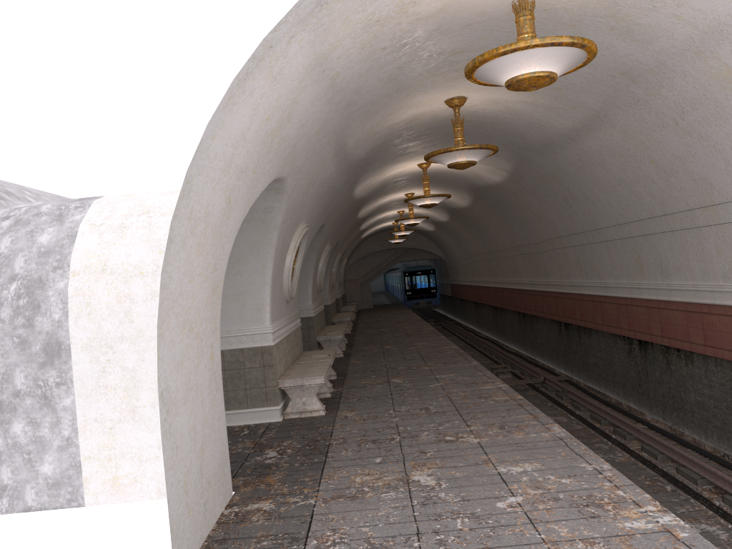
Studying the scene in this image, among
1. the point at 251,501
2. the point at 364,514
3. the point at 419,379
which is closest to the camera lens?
the point at 364,514

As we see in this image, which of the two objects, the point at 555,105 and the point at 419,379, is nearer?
the point at 555,105

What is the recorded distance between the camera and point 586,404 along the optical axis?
11316 mm

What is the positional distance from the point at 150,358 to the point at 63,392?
2.61 ft

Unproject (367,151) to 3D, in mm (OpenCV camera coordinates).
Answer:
(28, -1929, 9916)

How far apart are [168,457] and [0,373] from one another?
2.51m

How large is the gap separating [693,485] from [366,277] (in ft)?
89.8

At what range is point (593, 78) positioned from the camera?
23.4 feet

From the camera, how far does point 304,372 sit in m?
8.75

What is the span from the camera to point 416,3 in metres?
5.06

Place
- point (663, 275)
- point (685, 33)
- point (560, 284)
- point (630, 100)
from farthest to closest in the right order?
point (560, 284), point (663, 275), point (630, 100), point (685, 33)

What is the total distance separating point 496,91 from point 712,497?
542 cm

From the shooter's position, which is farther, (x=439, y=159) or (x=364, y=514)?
(x=439, y=159)

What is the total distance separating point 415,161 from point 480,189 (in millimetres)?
3096

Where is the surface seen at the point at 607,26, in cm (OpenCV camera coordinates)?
(226, -232, 591)

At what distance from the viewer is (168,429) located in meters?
3.90

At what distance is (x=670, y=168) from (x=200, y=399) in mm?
6306

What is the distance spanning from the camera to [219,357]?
531 cm

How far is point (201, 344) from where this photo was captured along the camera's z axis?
4.76 meters

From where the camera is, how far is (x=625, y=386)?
11.3m

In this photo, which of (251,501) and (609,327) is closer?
(251,501)

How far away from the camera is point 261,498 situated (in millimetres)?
5196

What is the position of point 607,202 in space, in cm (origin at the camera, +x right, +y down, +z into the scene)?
(387, -115, 1018)
